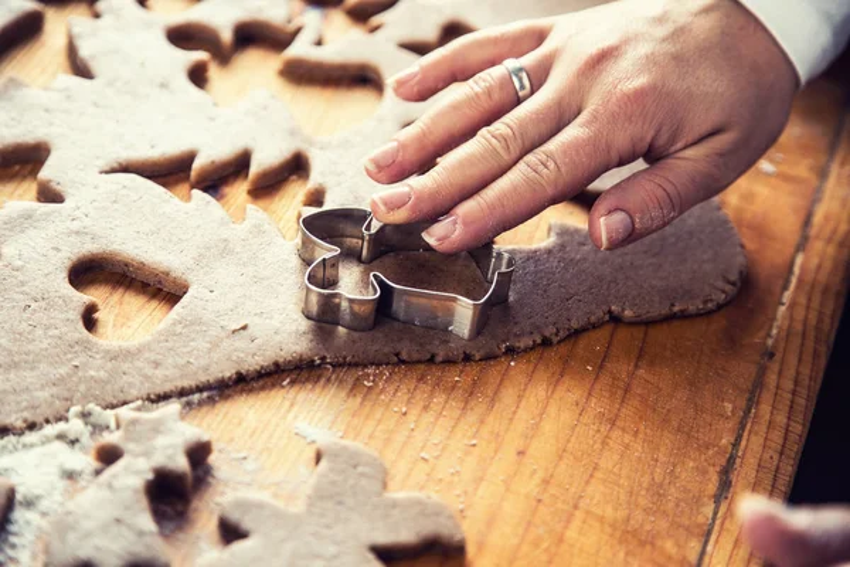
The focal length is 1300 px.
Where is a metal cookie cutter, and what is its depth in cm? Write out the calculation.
Position in the image: (383, 291)
Endpoints: (298, 248), (502, 302)
Span in the image = √((502 - 298)² + (302 - 248)²) = 211 px
Real span ≈ 8.0 cm
Distance = focal length × real span / span in the image = 1300 × 8.0 / 211 = 49.3 cm
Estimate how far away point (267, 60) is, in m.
0.61
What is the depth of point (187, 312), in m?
0.48
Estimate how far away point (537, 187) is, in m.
0.50
